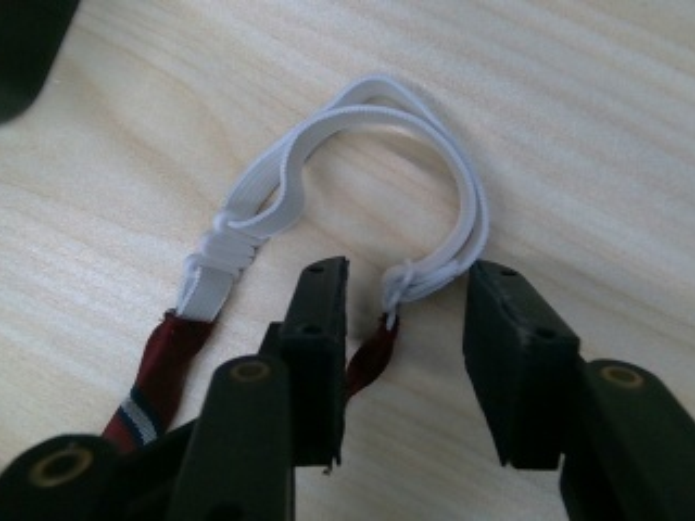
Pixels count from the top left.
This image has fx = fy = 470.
From the viewpoint of this photo, the spot at pixel (231, 270) is 11.9 cm away.
The actual distance between the spot at pixel (114, 248) and the spot at pixel (352, 218) is close to 6.3 cm.
In camera coordinates, the spot at pixel (114, 248) has a depth of 12.4 cm.
The camera depth at the spot at pixel (352, 218) is 11.6 cm.
The distance from the camera to the spot at pixel (507, 480) is 11.5 cm.
The vector from the spot at pixel (565, 229) to the spot at pixel (507, 480) has a length of 6.3 cm.
